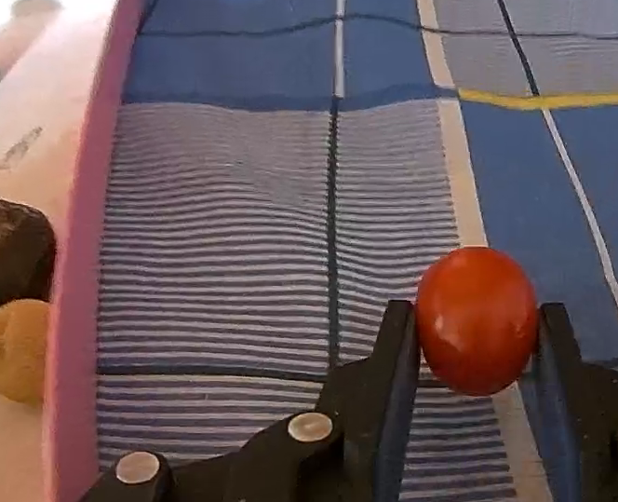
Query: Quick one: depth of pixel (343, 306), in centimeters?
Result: 14.9 centimeters or so.
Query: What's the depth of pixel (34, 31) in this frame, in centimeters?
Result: Its depth is about 24.0 centimeters.
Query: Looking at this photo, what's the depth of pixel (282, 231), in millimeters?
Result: Depth: 166 millimeters.
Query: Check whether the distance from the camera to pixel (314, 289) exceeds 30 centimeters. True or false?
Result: False
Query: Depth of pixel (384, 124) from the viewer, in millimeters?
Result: About 191 millimeters.
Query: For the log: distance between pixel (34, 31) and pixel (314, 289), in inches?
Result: Roughly 7.7 inches in a straight line.
